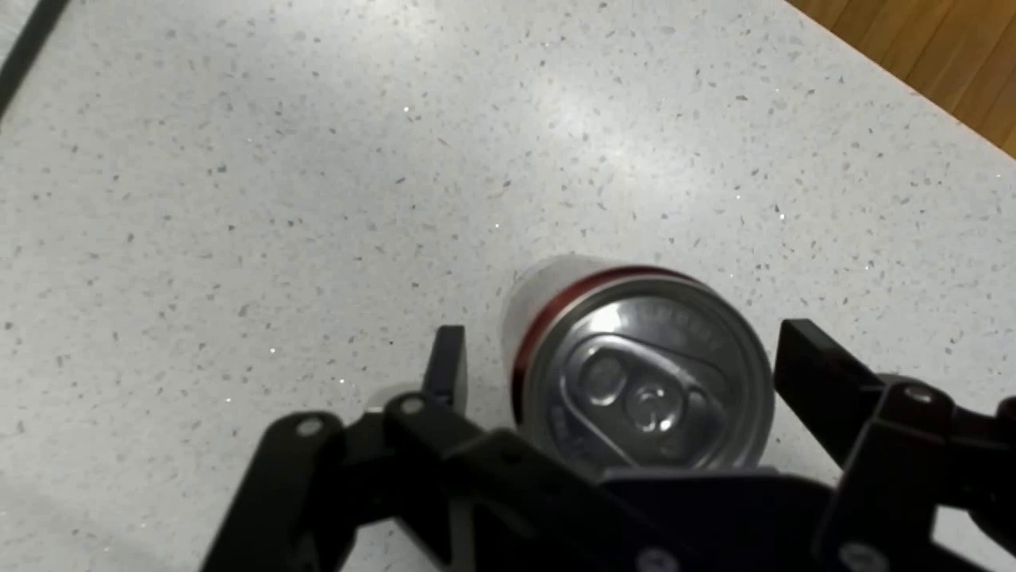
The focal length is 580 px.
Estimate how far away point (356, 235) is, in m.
0.22
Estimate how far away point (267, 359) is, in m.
0.22
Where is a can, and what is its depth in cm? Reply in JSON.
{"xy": [640, 372], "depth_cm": 12.2}
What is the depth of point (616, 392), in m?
0.12
